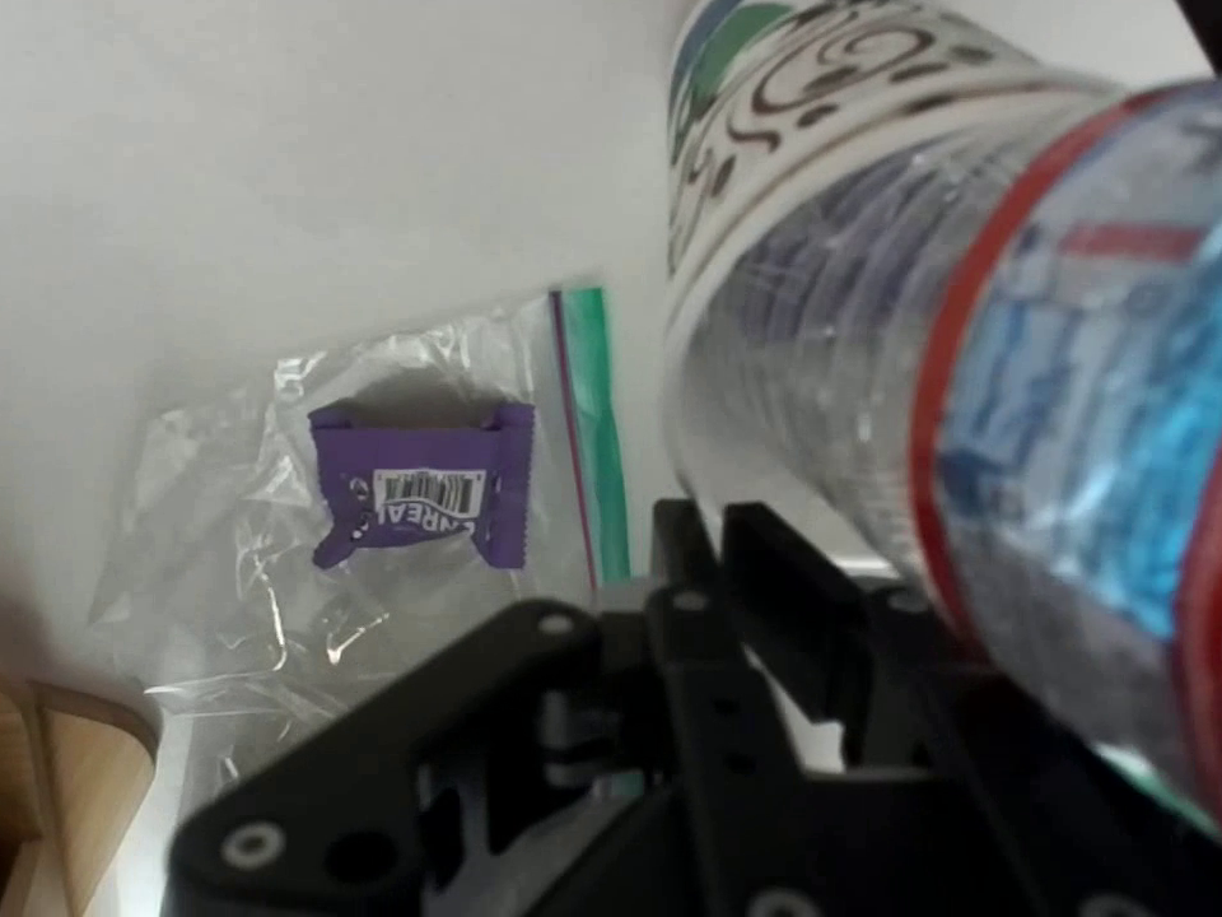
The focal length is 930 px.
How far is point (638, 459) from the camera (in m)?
0.288
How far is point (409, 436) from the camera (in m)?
0.251
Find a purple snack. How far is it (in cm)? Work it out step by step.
Pixel: (419, 485)
Endpoints: (321, 485), (527, 485)
Span in the image = 527 - 321 = 206 px
Physical span: about 5.8 cm
Distance from the camera = focal length * physical span / span in the image = 930 * 5.8 / 206 = 26.2 cm
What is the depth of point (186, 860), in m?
0.080
